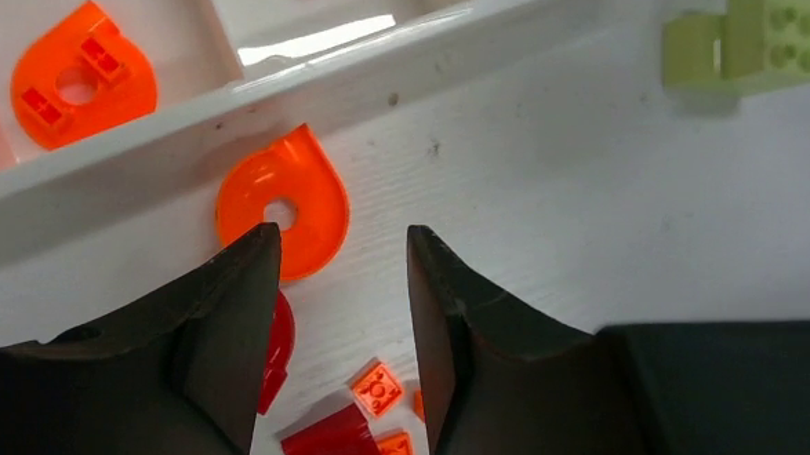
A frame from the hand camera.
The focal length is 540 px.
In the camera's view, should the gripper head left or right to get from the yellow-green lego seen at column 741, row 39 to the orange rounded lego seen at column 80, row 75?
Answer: Left.
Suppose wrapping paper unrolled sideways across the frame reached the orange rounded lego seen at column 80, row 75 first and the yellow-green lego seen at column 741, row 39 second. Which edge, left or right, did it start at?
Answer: Left.
